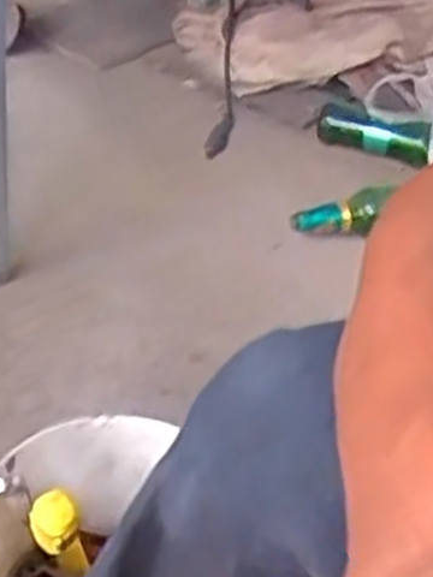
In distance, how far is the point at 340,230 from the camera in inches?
49.65

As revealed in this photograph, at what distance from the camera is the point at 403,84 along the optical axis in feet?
4.607

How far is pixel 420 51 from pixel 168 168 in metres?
0.417

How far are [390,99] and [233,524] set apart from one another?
1.155 m

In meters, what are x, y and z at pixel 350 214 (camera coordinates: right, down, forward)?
(0.174, -0.097, 1.264)

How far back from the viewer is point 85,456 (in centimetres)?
76.1

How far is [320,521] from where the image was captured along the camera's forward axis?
0.342 metres

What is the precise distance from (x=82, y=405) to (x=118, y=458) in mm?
264

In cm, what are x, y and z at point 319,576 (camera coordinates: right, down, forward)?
(3.5, 9.9, 34.1)

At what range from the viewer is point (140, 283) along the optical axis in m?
1.196

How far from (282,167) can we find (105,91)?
349 mm

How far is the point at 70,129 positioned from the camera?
144.5 centimetres

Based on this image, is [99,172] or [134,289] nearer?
[134,289]

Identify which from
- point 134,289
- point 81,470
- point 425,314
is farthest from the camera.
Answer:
point 134,289

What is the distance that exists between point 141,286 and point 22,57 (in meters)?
0.587

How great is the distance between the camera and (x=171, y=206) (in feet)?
4.413

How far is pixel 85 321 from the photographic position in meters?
1.121

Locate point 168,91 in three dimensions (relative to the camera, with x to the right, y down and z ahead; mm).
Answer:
(-79, -329, 1594)

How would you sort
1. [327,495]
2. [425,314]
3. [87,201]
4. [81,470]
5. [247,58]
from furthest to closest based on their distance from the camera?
[247,58] > [87,201] > [81,470] > [327,495] > [425,314]

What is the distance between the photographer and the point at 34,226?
4.077 feet

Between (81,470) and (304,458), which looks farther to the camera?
(81,470)

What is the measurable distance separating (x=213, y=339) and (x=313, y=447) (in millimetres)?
749
